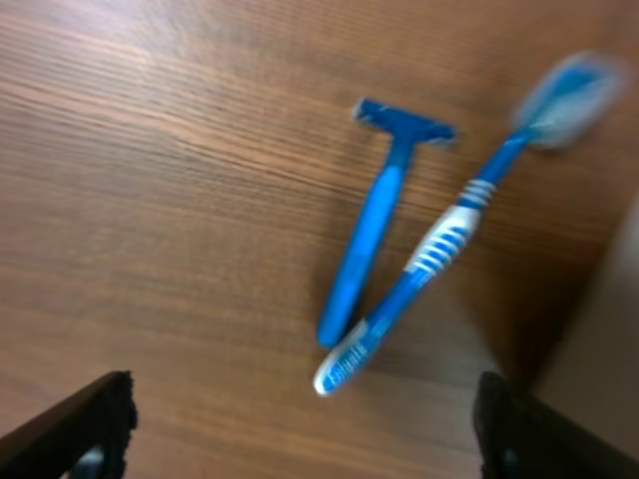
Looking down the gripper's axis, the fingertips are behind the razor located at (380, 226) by 9.7 centimetres.
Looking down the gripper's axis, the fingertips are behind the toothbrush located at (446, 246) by 9.5 centimetres.
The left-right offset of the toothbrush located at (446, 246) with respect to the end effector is 6.0 centimetres right.
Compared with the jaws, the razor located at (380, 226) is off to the right.
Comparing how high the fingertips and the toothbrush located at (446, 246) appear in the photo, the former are lower.
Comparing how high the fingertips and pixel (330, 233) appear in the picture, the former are lower.
